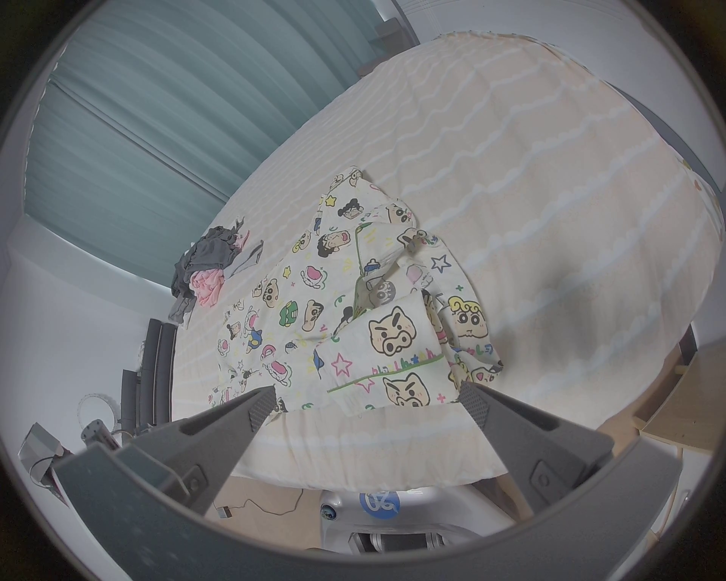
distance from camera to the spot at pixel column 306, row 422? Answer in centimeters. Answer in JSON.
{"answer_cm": 25.0}
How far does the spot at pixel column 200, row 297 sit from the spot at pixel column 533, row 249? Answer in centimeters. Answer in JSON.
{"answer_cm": 87.0}
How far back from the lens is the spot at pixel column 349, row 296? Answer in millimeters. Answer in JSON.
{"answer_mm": 273}
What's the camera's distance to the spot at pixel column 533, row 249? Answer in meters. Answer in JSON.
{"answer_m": 0.170}
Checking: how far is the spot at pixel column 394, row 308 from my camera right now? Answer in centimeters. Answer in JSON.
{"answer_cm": 18.5}
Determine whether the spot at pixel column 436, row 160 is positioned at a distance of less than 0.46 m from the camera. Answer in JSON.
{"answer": true}
